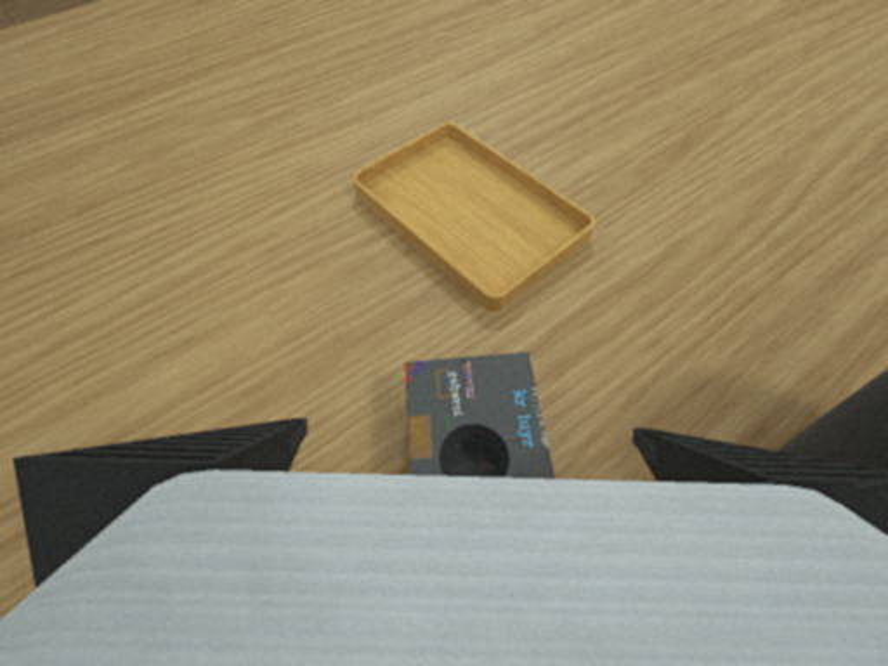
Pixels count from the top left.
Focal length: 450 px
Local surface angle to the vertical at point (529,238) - 90 degrees
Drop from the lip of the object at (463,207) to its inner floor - 0.009 m
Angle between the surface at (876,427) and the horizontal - 87 degrees
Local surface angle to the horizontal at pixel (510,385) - 0 degrees
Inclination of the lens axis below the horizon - 59 degrees
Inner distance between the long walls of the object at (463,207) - 0.069 m
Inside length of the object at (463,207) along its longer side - 0.107 m
